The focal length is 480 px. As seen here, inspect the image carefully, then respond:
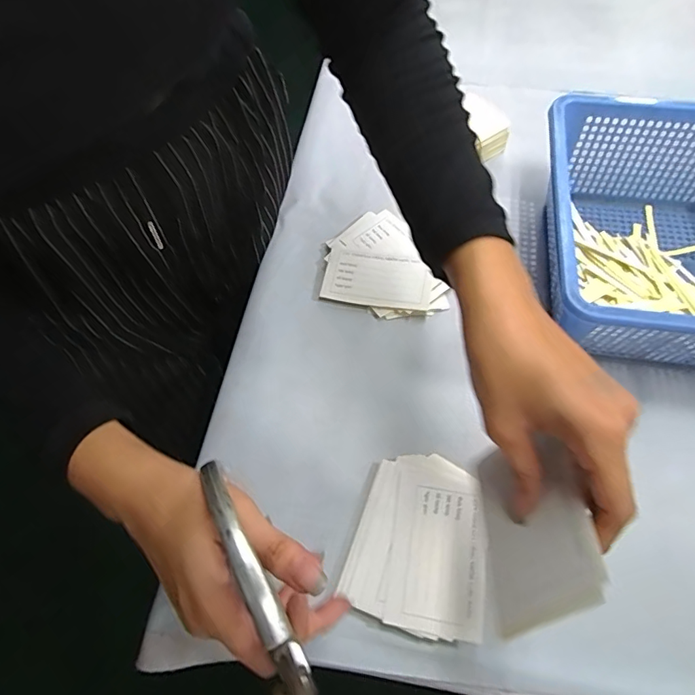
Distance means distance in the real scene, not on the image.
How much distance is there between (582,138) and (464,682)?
1.531 ft

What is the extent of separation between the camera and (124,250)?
0.372m

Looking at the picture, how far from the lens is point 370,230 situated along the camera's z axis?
48.4 cm

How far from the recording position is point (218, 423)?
1.330 feet

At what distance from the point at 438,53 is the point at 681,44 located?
533 millimetres

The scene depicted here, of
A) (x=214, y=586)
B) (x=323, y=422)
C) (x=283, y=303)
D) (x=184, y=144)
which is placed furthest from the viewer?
(x=283, y=303)

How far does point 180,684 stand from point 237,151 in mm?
826

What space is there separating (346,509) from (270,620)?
16.9 cm

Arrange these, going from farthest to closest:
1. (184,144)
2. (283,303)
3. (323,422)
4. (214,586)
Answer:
(283,303)
(323,422)
(184,144)
(214,586)

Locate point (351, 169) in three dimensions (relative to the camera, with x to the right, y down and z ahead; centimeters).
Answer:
(0.5, -19.6, 52.9)

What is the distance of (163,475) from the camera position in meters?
0.260

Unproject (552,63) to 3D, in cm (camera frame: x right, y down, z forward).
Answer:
(26.4, -36.7, 61.8)

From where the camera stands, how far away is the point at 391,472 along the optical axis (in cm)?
37.7

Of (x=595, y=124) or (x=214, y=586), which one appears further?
(x=595, y=124)

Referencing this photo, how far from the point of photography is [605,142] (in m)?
0.458

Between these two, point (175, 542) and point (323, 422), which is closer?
point (175, 542)

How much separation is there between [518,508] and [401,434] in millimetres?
152

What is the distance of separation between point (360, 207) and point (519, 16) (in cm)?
42.6

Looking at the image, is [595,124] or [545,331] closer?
[545,331]

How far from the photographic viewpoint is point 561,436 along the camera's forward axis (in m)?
0.221

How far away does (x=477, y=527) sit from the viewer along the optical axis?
35.0 cm

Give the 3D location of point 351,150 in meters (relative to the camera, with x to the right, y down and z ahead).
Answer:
(0.004, -0.224, 0.544)

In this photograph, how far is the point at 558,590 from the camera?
0.714ft
